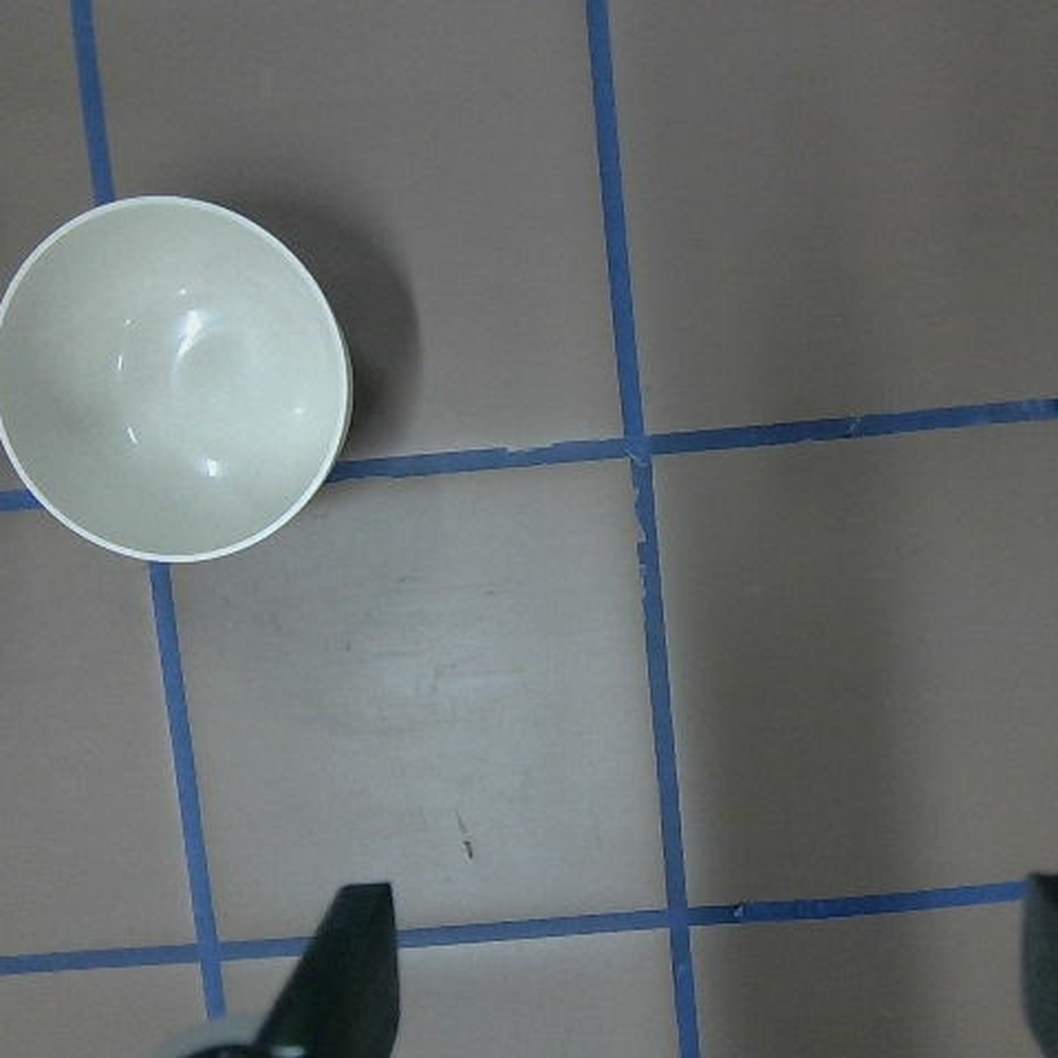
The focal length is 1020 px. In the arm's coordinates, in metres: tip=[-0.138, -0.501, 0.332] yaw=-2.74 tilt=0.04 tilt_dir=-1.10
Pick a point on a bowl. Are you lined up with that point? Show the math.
Bowl: at (173, 380)
Where the gripper would land: (656, 596)
Gap right in the picture: about -0.232 m
Gap up in the picture: about 0.112 m
Picture right, in the arm's axes = (cos(yaw), sin(yaw)) = (cos(-2.74), sin(-2.74)) = (-0.920, -0.391)
Picture up, in the arm's axes = (-sin(yaw), cos(yaw)) = (0.391, -0.920)
Move = gap right * picture right + gap up * picture up = -0.232 * (-0.920, -0.391) + 0.112 * (0.391, -0.920) = (0.257, -0.012) m
Goal = tip + move = (-0.138, -0.501) + (0.257, -0.012) = (0.119, -0.513) m
Length of the move = sqrt(0.257^2 + (-0.012)^2) = 0.257 m
Lined up (within 0.02 m)? 0.257 >= 0.02, so no
